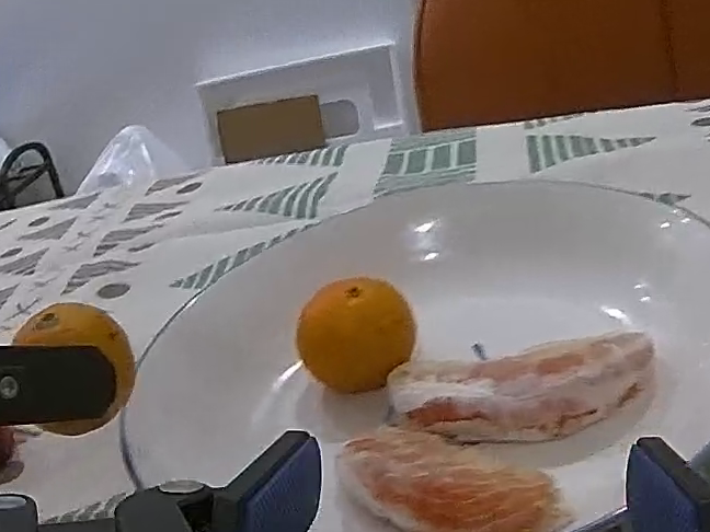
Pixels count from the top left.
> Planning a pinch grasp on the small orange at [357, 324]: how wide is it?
1.7 inches
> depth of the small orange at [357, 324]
11.0 inches
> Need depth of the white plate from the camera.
12.8 inches
